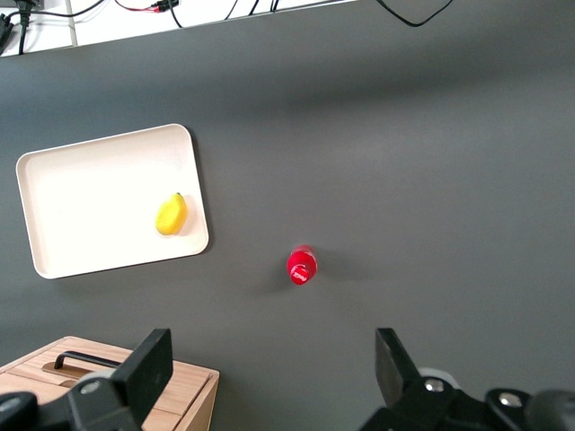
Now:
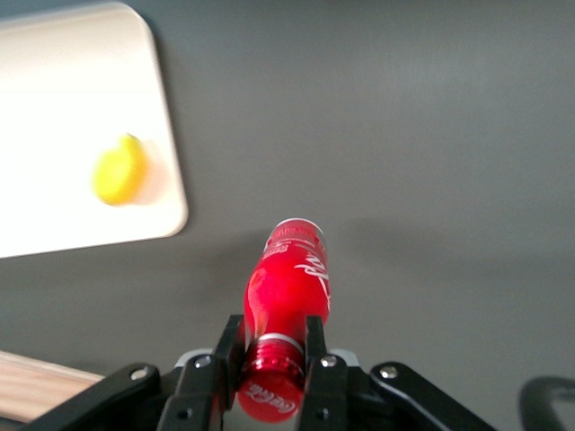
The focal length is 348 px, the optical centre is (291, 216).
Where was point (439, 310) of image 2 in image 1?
[372, 298]
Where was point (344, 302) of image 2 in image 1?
[310, 295]
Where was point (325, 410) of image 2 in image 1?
on the gripper
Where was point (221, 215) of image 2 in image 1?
[230, 241]
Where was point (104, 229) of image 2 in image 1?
[157, 252]
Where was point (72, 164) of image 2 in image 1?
[140, 212]
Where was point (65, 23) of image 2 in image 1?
[142, 133]
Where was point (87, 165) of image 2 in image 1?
[149, 212]
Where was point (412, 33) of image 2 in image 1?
[339, 131]
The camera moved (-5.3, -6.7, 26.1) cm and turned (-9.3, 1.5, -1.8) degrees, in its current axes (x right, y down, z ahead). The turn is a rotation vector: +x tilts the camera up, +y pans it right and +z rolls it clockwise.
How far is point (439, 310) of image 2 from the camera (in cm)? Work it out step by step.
Match in image 1: (372, 298)
Lens distortion: small
Without the rotation = (372, 298) rotated by (9.3, -1.5, 1.8) degrees = (359, 242)
Shift in x = 359 − 439 = -80 px
Pixels from centre = 359 − 291 = 68 px
Depth = (focal length × move right − pixels from centre × move ahead) ÷ shift = (348 × (-5.3) − 68 × 26.1) ÷ (-80) = (-1844.4 − 1774.8) ÷ (-80) = -3619.2 ÷ (-80) = 45.2 cm
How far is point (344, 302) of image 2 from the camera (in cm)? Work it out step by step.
Match in image 1: (310, 295)
Lens distortion: small
Without the rotation = (310, 295) rotated by (9.3, -1.5, 1.8) degrees = (299, 238)
Shift in y = 238 − 302 = -64 px
Pixels from centre = 238 − 216 = 22 px
Depth = (focal length × move down − pixels from centre × move ahead) ÷ shift = (348 × (-6.7) − 22 × 26.1) ÷ (-64) = (-2331.6 − 574.2) ÷ (-64) = -2905.8 ÷ (-64) = 45.4 cm
